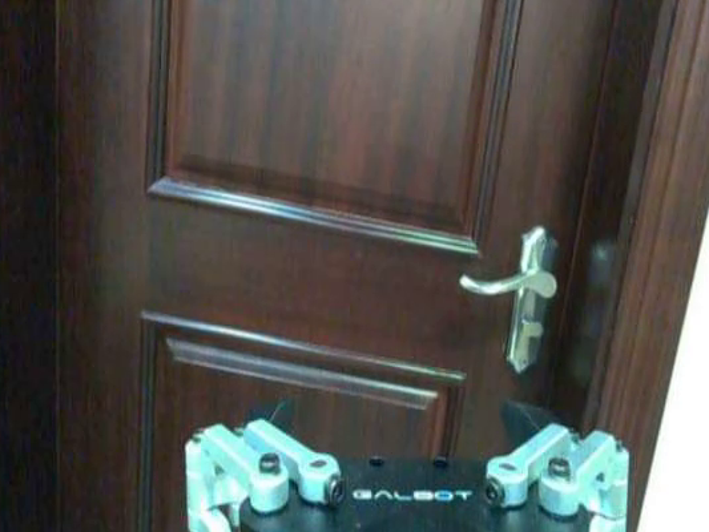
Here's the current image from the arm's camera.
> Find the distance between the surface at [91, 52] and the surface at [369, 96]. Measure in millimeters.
342 millimeters
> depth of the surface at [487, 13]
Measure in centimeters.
51.0 centimeters
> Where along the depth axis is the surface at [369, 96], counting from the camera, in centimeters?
53.4 centimeters
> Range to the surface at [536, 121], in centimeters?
52.1 centimeters
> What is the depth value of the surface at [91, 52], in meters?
0.545 meters
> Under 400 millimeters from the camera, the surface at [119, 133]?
No
